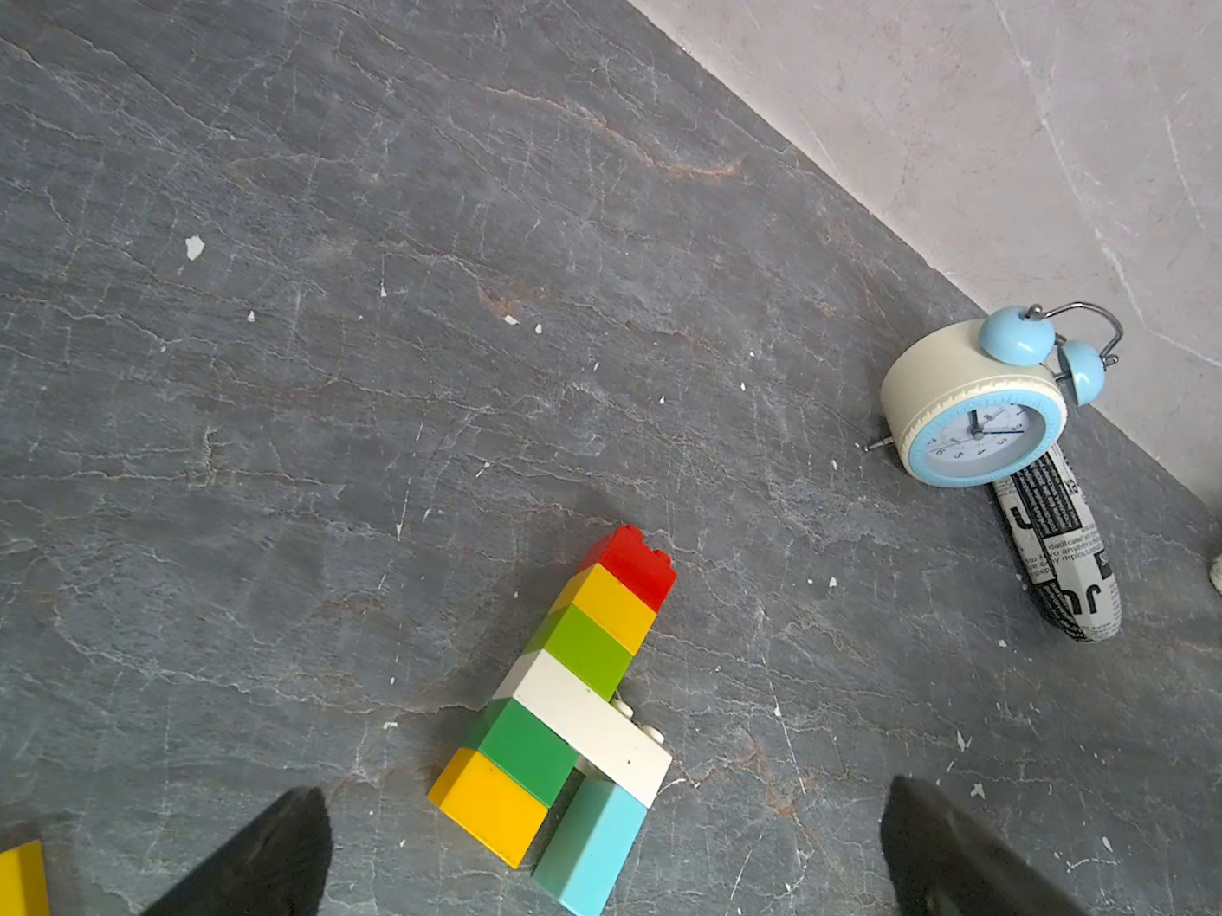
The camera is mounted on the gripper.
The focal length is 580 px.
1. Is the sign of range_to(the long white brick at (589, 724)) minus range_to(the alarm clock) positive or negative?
Negative.
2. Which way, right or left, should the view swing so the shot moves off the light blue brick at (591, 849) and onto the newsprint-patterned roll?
Right.
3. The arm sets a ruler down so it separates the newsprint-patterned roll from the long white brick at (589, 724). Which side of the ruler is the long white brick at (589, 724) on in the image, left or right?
Left.
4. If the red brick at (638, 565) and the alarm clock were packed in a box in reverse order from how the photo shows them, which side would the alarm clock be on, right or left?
Left.
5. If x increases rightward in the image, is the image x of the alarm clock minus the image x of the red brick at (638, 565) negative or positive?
Positive.
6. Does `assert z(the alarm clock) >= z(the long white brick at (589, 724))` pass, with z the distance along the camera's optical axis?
Yes.
